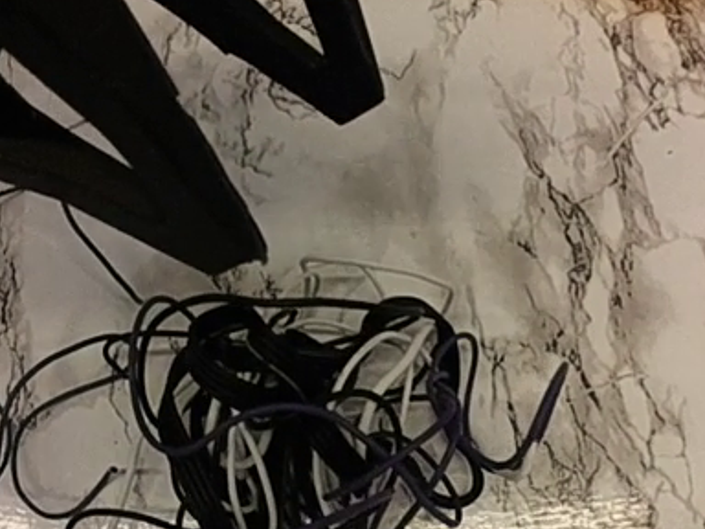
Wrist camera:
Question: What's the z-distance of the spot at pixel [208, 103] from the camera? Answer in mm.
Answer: approx. 238 mm

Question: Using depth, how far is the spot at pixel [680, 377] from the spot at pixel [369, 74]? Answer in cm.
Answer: approx. 14.2 cm

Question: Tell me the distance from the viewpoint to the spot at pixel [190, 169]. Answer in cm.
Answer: approx. 9.4 cm

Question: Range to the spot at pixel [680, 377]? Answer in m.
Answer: approx. 0.191 m

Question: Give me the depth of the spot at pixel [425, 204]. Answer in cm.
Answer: approx. 21.7 cm

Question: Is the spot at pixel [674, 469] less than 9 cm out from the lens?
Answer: no

